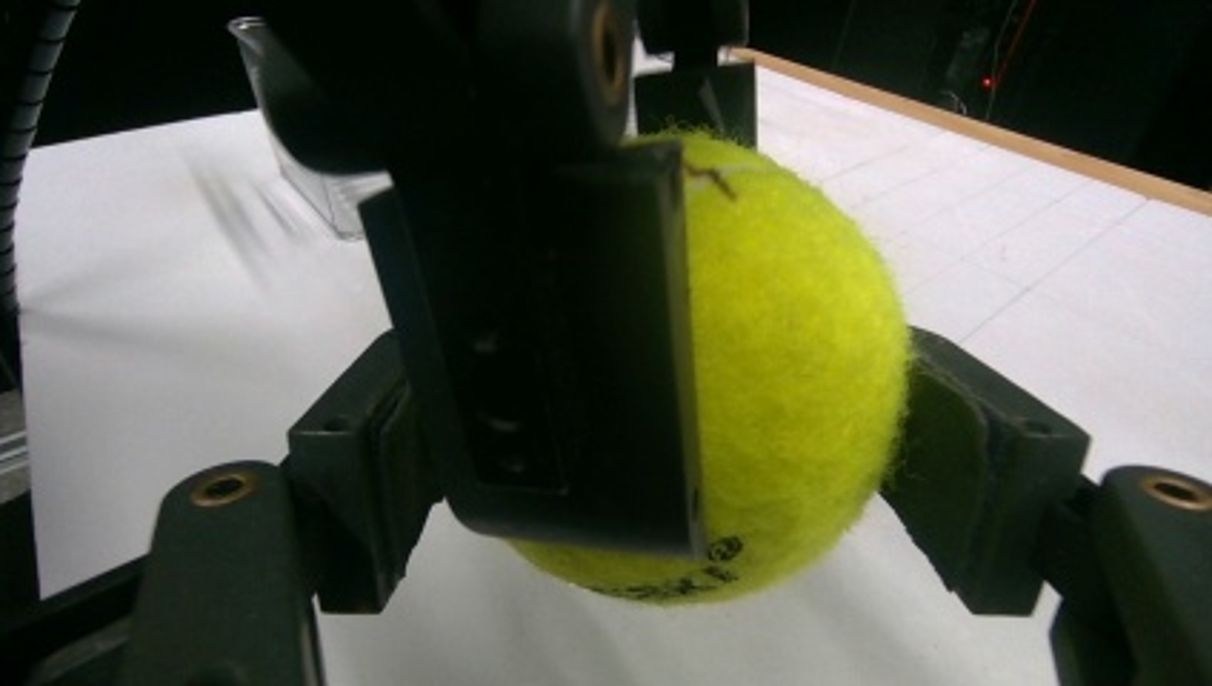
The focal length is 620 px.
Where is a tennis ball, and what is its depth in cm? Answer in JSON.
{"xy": [796, 318], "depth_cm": 5.7}
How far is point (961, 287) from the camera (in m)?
0.27
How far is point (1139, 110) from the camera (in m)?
1.31
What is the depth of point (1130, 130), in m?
1.33
